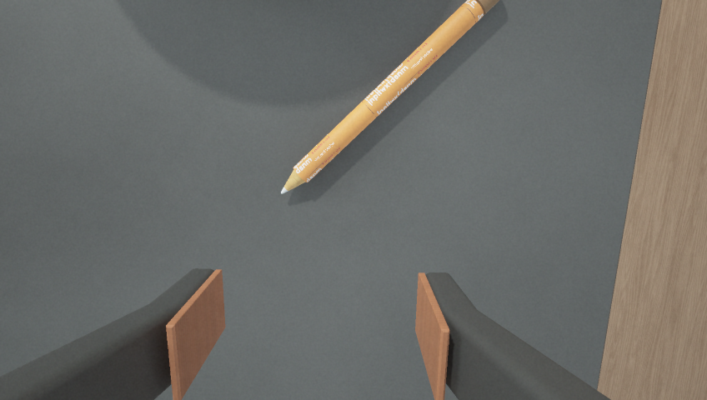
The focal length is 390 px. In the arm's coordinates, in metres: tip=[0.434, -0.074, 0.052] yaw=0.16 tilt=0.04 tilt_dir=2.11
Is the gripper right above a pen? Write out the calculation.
Pen: pixel (388, 90)
Going straight down, the gripper lands at: (337, 227)
Gap right in the picture ≈ 0.026 m
Gap up in the picture ≈ 0.073 m
Picture right, in the arm's axes = (cos(yaw), sin(yaw)) = (cos(0.16), sin(0.16)) = (0.987, 0.159)
Picture up, in the arm's axes = (-sin(yaw), cos(yaw)) = (-0.159, 0.987)
Move = gap right × picture right + gap up × picture up = 0.026 × (0.987, 0.159) + 0.073 × (-0.159, 0.987) = (0.014, 0.076) m
Target = tip + move = (0.434, -0.074) + (0.014, 0.076) = (0.448, 0.002) m
Distance to move = √(0.014² + 0.076²) = 0.077 m
Lined up (within 0.02 m)? 0.077 ≥ 0.02, so no
